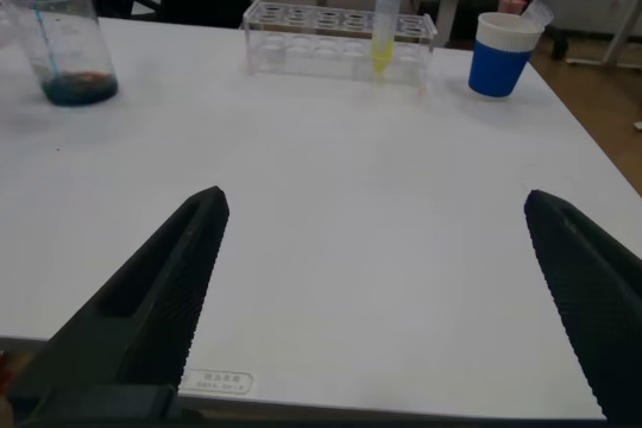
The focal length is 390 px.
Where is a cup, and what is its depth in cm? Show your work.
Position in the image: (508, 37)
Endpoints: (474, 51), (527, 59)
Size in pixels = sqrt((527 - 474)^2 + (59 - 51)^2) = 54 px
True size: about 6.3 cm
Depth = focal length * true size / size in pixels = 390 * 6.3 / 54 = 45.5 cm
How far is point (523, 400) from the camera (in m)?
0.22
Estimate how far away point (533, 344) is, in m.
0.25
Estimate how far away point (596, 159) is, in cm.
41.2
